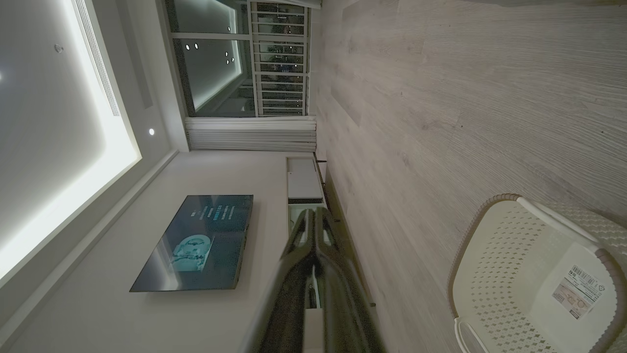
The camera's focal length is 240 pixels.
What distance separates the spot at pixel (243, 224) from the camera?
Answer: 2.275 metres
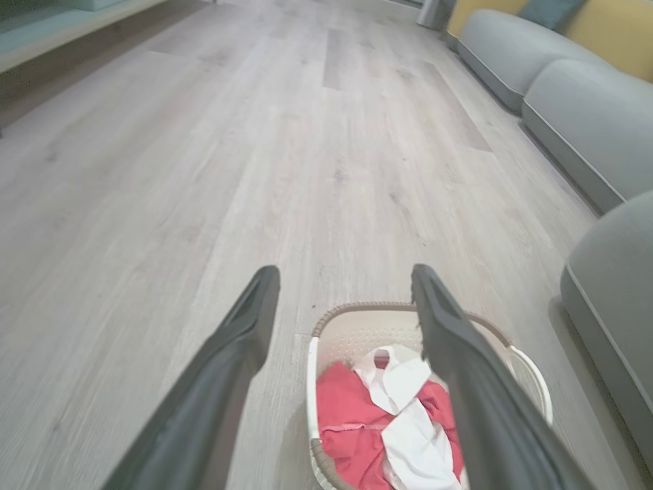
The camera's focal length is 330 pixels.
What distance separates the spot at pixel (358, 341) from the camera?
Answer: 0.504 metres
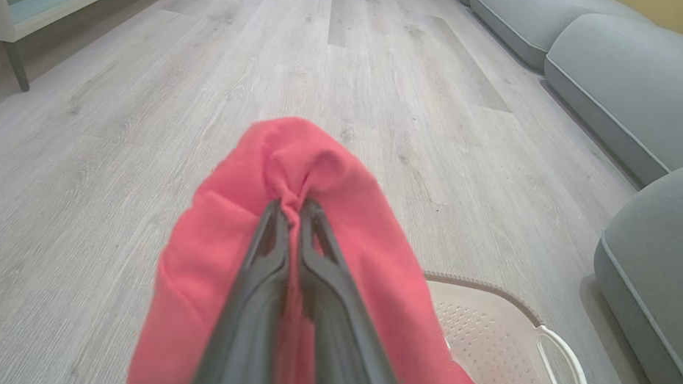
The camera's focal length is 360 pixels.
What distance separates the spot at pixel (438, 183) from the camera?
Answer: 0.977 metres
